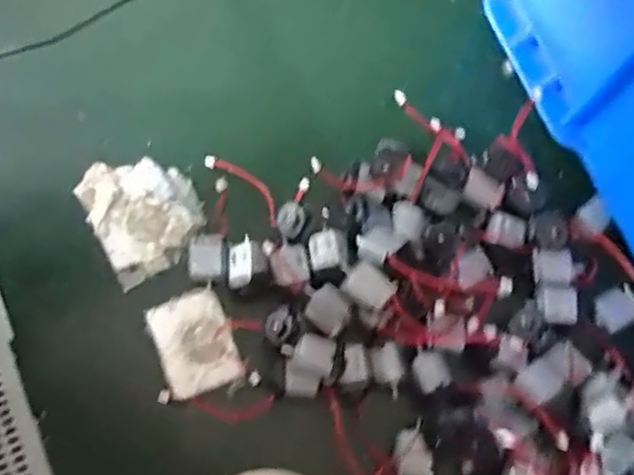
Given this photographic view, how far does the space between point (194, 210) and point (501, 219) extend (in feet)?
0.516

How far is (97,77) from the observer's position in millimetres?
436

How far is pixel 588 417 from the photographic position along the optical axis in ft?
1.055

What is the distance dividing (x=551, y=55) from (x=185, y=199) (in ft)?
0.673

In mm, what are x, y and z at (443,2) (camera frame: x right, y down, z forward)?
(75, -140, 421)

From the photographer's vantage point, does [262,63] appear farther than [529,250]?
Yes

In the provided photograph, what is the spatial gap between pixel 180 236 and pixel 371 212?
9.7 centimetres

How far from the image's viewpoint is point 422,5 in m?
0.419

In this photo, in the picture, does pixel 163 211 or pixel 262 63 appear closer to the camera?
pixel 163 211

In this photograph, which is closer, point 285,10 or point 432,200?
point 432,200

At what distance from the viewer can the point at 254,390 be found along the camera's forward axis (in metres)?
0.337

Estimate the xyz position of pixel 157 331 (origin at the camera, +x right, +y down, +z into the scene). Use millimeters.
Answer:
(-78, 46, 340)

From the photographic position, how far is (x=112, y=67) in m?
0.430

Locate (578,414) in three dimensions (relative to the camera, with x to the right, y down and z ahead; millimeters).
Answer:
(118, 80, 323)

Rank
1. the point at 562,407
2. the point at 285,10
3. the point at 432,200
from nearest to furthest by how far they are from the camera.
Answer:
the point at 562,407
the point at 432,200
the point at 285,10

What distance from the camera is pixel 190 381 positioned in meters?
0.332

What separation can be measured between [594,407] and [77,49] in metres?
0.352

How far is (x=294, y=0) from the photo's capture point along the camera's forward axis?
416 millimetres

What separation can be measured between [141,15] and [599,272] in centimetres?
29.7

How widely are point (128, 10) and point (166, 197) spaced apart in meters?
0.135

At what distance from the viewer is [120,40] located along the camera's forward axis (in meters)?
0.424

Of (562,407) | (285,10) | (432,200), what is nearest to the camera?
(562,407)

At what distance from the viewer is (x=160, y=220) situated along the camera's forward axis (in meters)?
0.354
